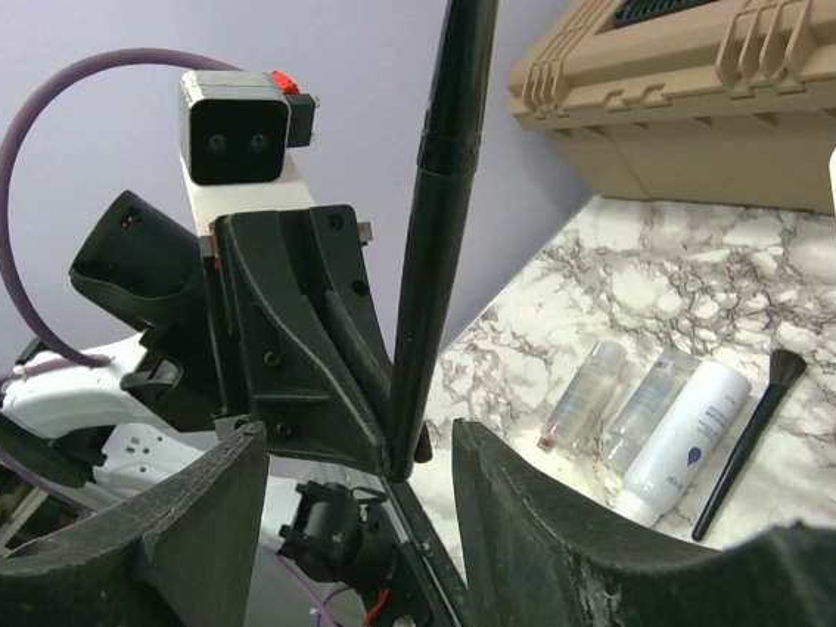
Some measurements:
The side of the image the whitish bottle must move toward to reach the handle is the left.
For the whitish bottle versus the handle in the camera frame, the vertical direction is down.
the whitish bottle is the destination; in depth from the camera, the handle goes farther
